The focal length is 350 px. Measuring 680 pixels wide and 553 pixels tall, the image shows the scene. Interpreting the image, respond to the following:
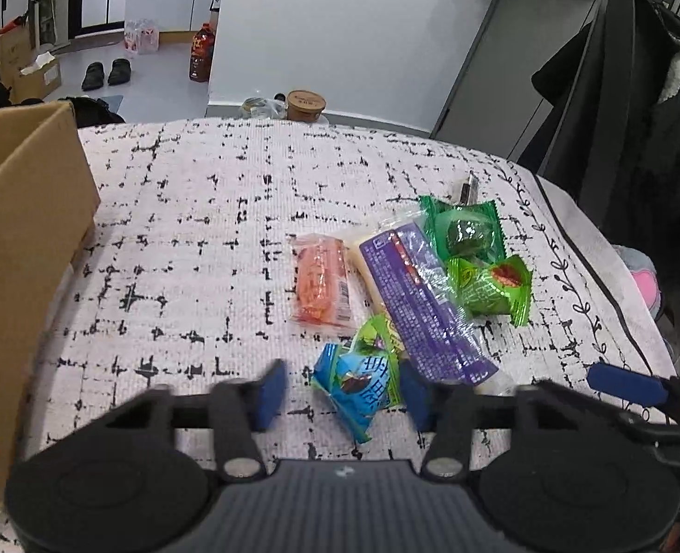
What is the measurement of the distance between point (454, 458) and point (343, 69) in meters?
1.30

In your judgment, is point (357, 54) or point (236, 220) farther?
point (357, 54)

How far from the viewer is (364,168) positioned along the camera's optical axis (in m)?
0.27

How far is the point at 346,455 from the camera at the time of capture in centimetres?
14.8

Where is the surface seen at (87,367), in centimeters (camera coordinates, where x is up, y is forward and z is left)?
(-4.6, 13.9, 13.0)

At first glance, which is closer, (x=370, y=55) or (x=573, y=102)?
(x=573, y=102)

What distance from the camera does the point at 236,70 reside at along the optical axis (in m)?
1.03

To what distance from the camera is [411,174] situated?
0.29 m

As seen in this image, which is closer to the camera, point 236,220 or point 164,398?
point 164,398

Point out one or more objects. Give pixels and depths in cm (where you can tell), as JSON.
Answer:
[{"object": "open cardboard box", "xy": [32, 253]}, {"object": "small dark bar", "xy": [469, 188], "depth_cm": 26.8}, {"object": "long purple packet", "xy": [422, 299], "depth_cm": 18.0}, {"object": "round wooden-lidded jar", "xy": [306, 104], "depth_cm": 103.8}, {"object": "orange packet", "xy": [322, 283], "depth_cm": 18.3}, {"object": "patterned tablecloth", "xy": [185, 253], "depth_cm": 19.7}]

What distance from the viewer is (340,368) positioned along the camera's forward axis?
0.458 feet

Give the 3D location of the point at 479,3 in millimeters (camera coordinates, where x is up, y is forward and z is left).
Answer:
(999, 885, -500)

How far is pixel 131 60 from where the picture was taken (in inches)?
56.11

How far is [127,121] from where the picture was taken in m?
1.05

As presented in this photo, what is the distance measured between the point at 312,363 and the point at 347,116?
4.118ft

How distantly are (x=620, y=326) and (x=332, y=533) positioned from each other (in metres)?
0.31

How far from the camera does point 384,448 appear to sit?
0.505 feet

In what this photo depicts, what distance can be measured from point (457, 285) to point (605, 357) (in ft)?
0.48
